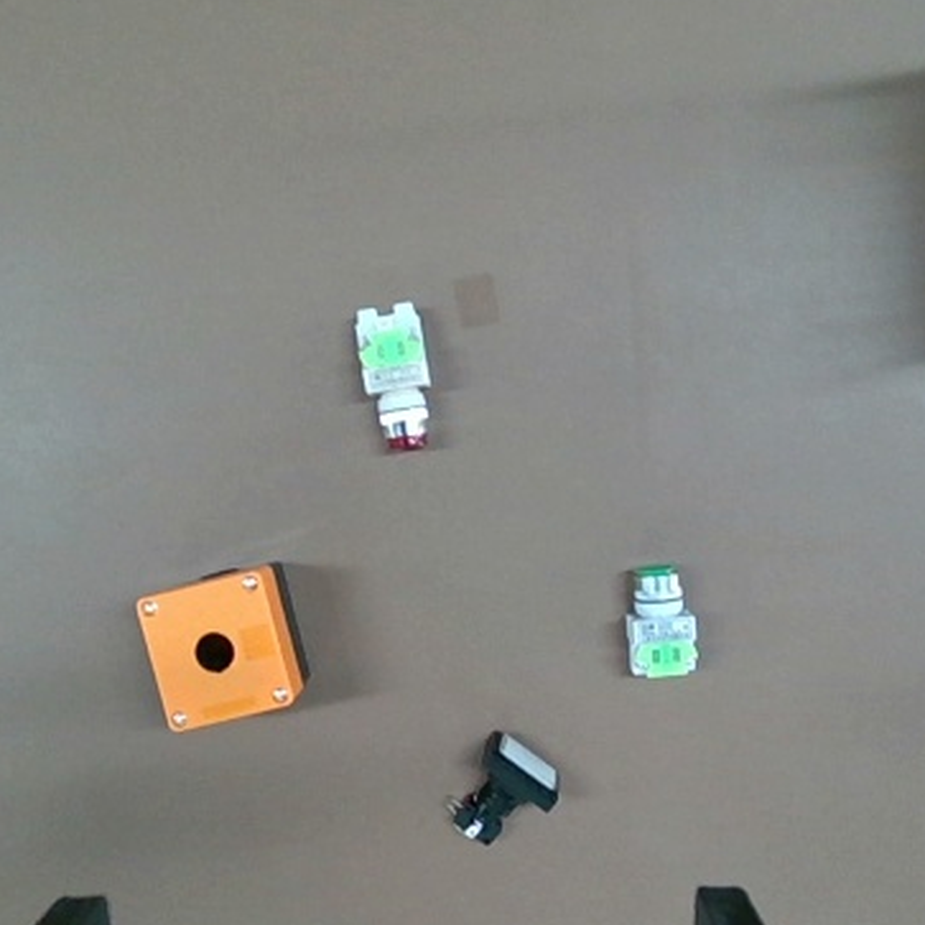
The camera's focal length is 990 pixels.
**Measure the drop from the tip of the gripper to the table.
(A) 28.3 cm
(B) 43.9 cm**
B

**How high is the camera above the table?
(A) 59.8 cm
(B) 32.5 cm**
A

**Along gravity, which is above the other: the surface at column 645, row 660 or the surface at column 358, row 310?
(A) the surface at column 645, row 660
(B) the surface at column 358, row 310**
A

